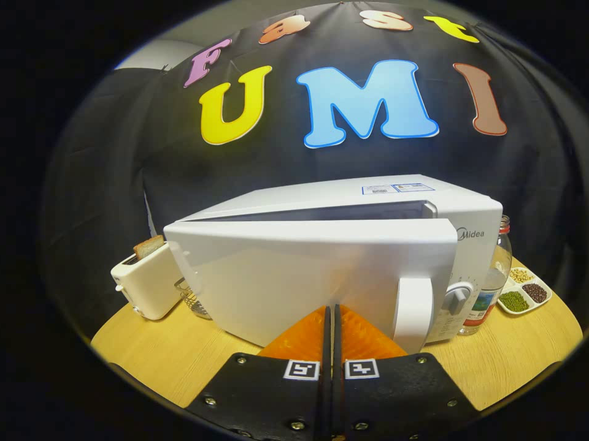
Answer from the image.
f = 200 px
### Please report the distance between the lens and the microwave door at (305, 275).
13.6 cm.

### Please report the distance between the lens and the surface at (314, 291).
14.0 cm.

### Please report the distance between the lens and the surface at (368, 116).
41.8 cm.

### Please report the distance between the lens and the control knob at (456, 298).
13.6 cm.

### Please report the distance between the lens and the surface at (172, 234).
21.8 cm.

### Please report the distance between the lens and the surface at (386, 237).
10.3 cm.

